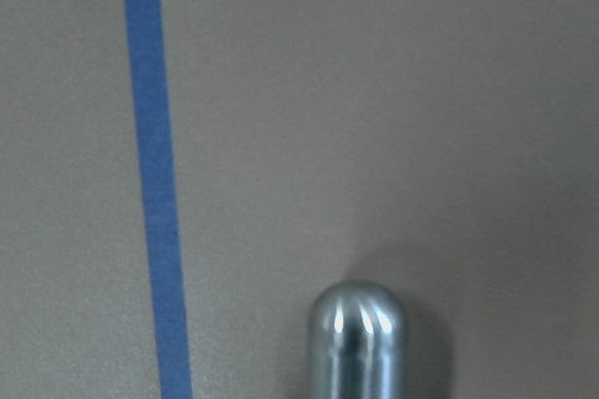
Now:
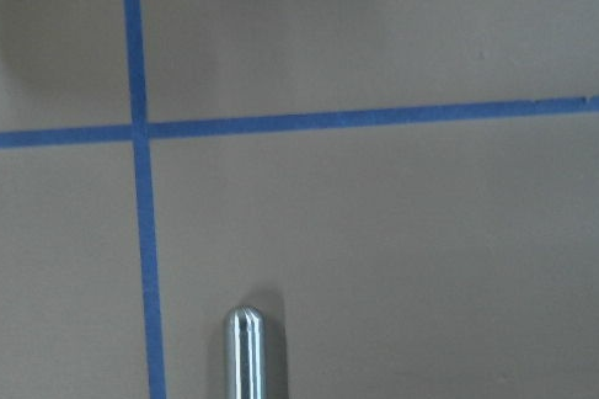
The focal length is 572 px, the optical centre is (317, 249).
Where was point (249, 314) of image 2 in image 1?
[368, 309]
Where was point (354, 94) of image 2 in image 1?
out of view
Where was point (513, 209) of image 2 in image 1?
out of view
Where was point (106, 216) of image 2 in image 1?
[63, 49]
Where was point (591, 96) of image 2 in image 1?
out of view
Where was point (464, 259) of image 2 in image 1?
out of view
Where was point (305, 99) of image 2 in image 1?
out of view
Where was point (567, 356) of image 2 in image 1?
out of view
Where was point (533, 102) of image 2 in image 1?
out of view
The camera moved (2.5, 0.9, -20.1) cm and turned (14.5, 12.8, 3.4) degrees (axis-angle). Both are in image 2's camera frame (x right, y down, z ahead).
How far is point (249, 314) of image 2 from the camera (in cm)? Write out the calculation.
Match in image 1: (368, 309)
Lens distortion: small
With the camera's turn undone = (368, 309) rotated by (-14.5, -12.8, -3.4) degrees = (246, 464)
Shift in y = 464 − 314 = 150 px
Pixels from centre = 464 − 249 = 215 px
Depth = (focal length × move down − pixels from centre × move ahead) ÷ shift = (572 × 0.9 − 215 × (-20.1)) ÷ 150 = (514.8 − (-4321.5)) ÷ 150 = 4836.3 ÷ 150 = 32.2 cm
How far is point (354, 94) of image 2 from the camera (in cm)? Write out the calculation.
Match in image 1: out of view, so can't triangulate
Depth ≈ 34.1 cm
